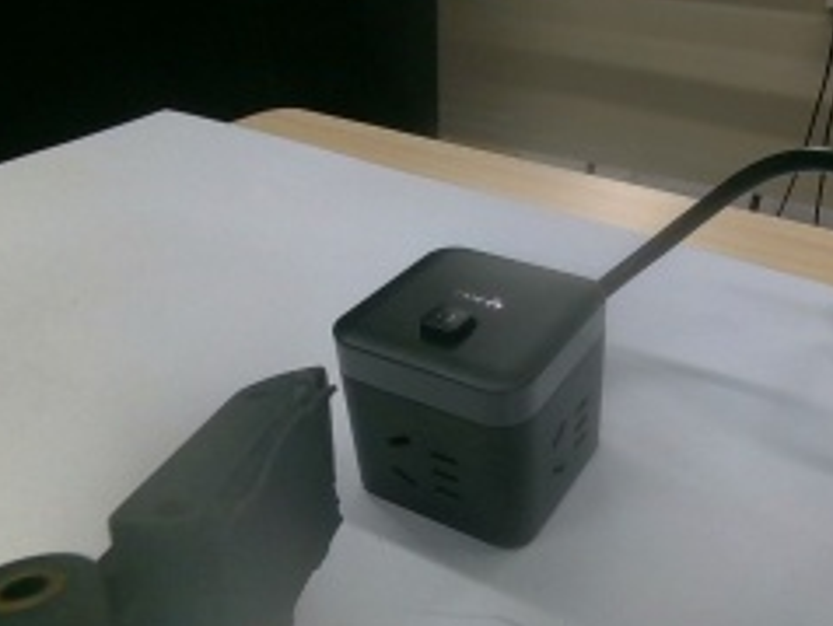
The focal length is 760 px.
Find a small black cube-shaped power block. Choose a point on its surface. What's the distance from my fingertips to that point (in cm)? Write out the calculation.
Where the fingertips would meet: at (587, 410), depth ≈ 11.2 cm
Small black cube-shaped power block: at (474, 340), depth ≈ 19.2 cm
Ahead = object depth - fingertip depth = 19.2 - 11.2 = 8.0 cm
Right of the fingertips ≈ -2.2 cm
Down from the fingertips ≈ -1.3 cm
Total distance = sqrt(ahead^2 + right^2 + down^2) = sqrt(8.0^2 + (-2.2)^2 + (-1.3)^2) = 8.4 cm
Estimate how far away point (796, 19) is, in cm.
129.0
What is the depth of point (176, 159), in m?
0.457
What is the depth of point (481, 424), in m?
0.187
